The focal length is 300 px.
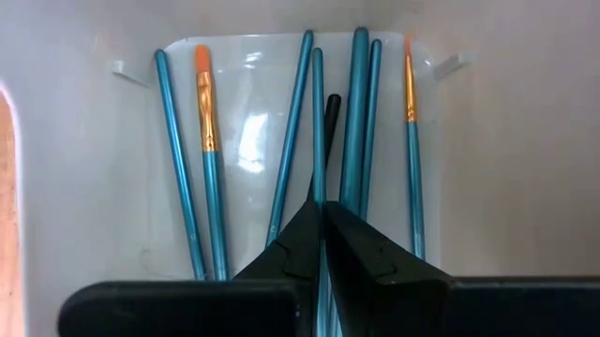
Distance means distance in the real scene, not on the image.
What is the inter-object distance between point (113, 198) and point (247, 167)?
0.05m

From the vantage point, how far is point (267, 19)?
120 mm

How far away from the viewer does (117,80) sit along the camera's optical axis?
10.9 centimetres

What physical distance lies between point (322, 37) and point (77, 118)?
93 millimetres

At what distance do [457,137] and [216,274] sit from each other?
0.11 meters

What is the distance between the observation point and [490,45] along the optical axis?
105 mm

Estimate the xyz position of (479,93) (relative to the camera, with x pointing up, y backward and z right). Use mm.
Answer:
(28, -112, 66)

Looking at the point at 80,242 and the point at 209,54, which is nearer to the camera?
the point at 80,242

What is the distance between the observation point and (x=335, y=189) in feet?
0.41

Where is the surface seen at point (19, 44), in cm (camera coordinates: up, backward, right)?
(3.2, -7.8, -7.2)

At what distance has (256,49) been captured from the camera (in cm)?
12.7

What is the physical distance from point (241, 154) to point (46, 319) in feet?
0.26

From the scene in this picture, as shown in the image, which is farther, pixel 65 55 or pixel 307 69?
pixel 307 69

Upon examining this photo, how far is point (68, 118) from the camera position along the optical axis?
0.296 ft

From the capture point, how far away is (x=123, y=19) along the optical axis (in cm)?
10.5

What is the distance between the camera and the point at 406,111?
0.409 ft
